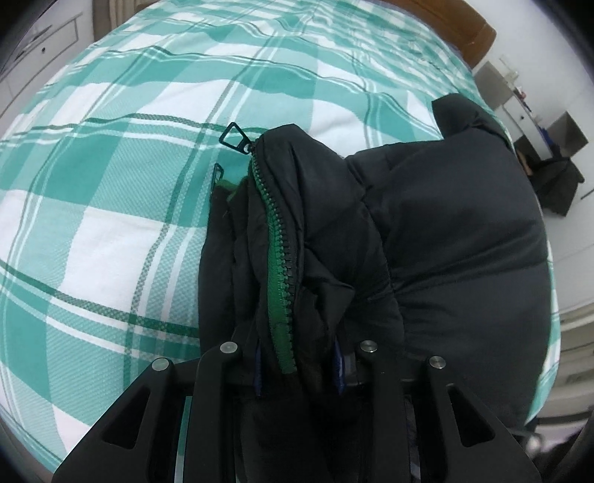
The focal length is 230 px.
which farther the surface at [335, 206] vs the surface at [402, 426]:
The surface at [335, 206]
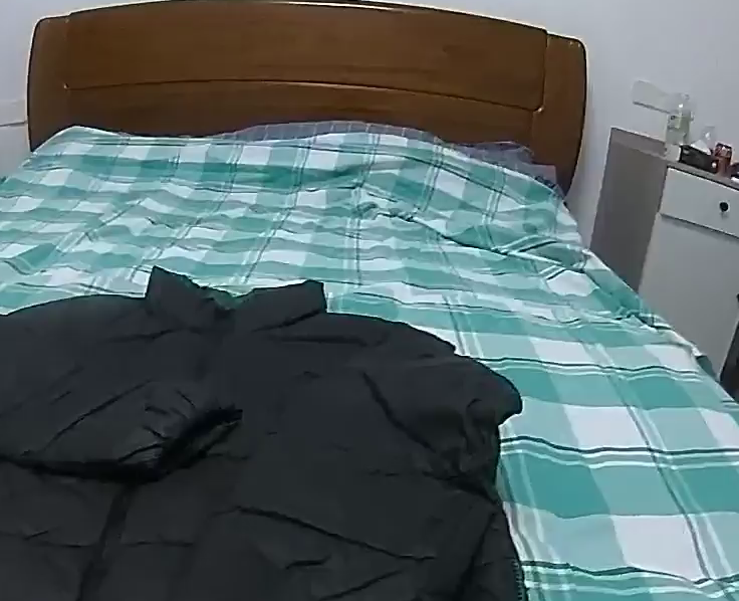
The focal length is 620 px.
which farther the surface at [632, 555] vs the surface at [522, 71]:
The surface at [522, 71]
